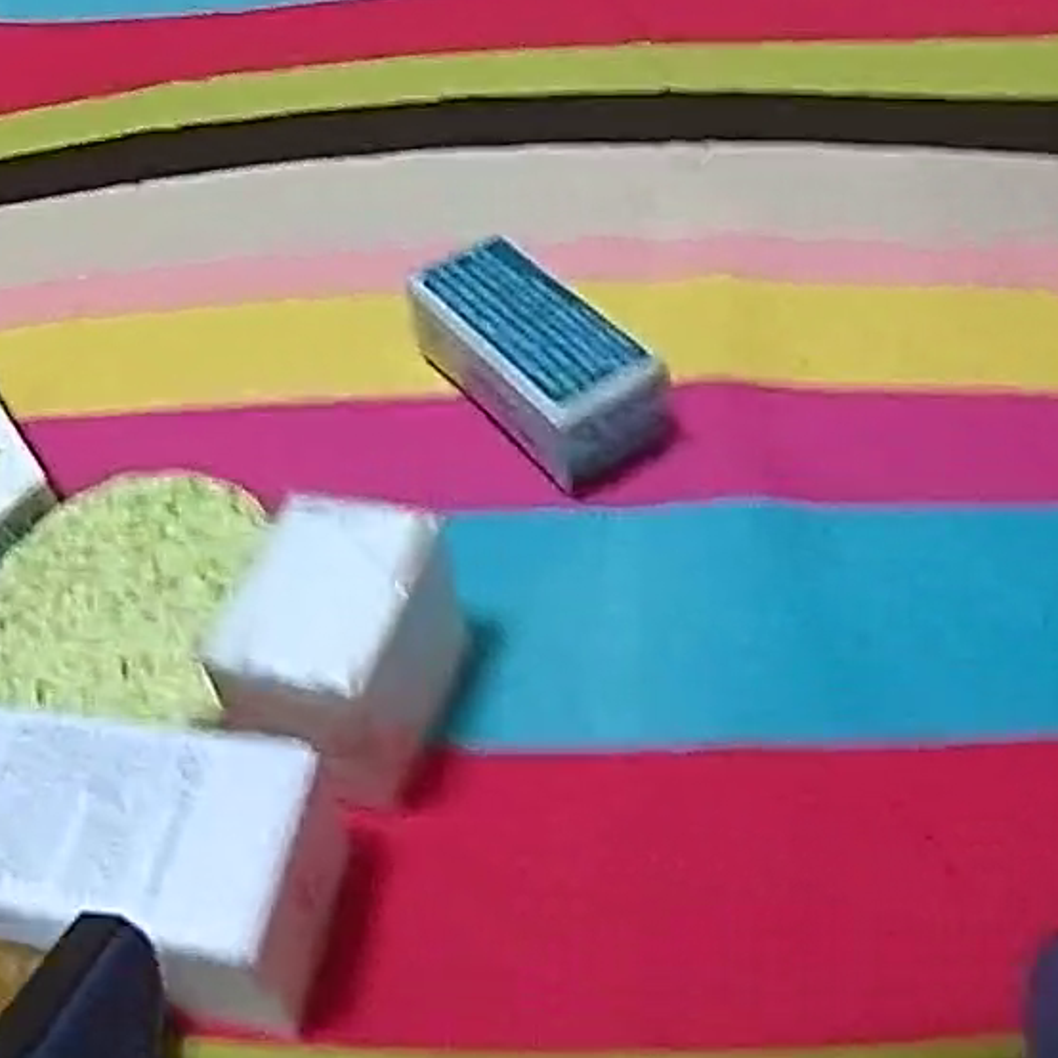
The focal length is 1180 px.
How wide must the gripper open to fit around the blue-topped box @ (543, 356) in cm? Return JSON. Answer: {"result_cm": 3.7}
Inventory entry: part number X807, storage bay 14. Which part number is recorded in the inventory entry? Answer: The part number recorded in the entry is X807.
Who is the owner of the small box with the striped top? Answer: The photograph does not show who owns the box, so this cannot be determined.
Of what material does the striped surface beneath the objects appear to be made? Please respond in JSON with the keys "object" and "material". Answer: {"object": "striped surface", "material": "fabric"}
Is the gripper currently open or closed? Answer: It is open.
Depth of the blue-topped box @ (543, 356) from the viewer in cm? Return JSON. Answer: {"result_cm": 27.3}
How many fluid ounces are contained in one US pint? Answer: 16 US fluid ounces.
